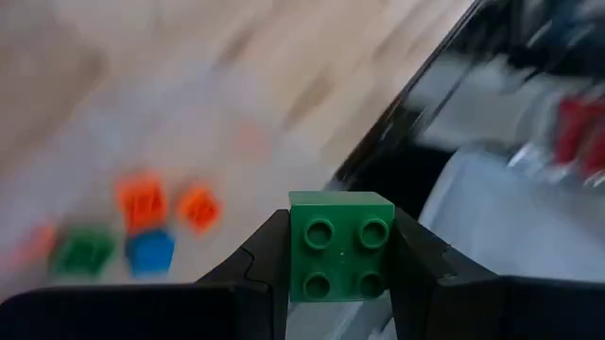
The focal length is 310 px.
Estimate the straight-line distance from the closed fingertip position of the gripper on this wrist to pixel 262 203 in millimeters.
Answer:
262

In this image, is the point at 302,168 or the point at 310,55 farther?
the point at 302,168

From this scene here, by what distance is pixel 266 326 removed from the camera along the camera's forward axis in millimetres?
64

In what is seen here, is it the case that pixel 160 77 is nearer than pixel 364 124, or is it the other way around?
pixel 160 77

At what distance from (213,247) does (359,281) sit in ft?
0.910

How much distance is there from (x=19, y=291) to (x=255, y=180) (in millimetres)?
214

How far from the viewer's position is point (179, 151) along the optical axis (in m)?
0.276

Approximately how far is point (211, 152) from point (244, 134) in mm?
39

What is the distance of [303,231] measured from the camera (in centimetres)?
8.8

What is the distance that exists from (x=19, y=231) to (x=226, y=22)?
0.741 ft

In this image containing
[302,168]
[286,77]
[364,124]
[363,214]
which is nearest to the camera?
[363,214]

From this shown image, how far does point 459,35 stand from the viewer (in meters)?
0.543

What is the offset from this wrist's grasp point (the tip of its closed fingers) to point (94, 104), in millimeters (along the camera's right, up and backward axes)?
(-164, 69, -112)

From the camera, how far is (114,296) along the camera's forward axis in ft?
0.111

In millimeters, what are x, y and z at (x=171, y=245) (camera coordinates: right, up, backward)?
(-125, -68, -288)

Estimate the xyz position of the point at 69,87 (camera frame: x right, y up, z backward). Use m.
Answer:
(-0.162, 0.059, -0.209)

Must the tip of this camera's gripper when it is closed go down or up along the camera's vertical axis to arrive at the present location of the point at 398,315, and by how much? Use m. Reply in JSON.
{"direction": "down", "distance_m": 0.019}

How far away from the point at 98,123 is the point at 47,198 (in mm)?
66

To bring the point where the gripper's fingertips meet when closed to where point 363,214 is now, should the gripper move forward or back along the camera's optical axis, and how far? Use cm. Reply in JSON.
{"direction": "back", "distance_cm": 2.0}

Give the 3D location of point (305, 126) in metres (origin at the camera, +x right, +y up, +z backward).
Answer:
(0.002, 0.056, -0.370)

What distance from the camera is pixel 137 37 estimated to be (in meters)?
0.225

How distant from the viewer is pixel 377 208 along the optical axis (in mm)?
90

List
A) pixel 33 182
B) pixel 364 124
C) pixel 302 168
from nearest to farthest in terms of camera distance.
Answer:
pixel 33 182
pixel 302 168
pixel 364 124

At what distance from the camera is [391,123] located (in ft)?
1.575

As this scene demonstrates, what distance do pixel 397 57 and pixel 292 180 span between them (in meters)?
0.242

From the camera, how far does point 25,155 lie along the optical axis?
0.674 feet
